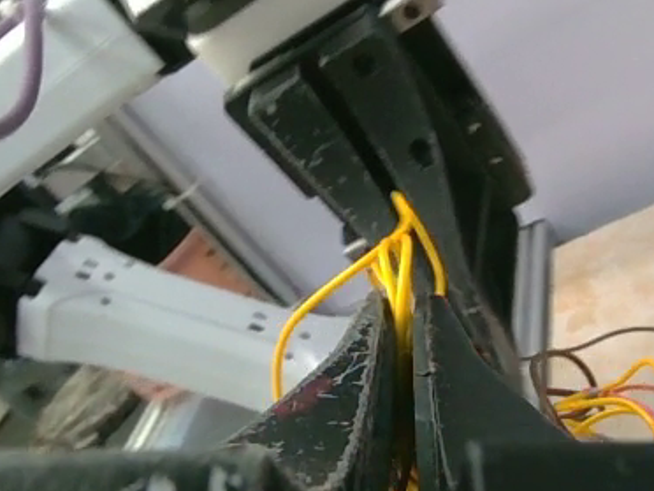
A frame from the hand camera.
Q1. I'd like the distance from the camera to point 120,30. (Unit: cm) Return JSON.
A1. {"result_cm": 33.3}

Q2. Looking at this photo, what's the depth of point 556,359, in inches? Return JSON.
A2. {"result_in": 23.1}

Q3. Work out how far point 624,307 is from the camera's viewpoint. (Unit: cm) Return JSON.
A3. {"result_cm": 57.5}

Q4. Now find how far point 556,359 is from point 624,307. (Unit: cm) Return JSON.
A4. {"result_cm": 6.8}

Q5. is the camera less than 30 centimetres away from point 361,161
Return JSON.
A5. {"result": true}

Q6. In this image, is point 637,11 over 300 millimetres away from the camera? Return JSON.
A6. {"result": true}

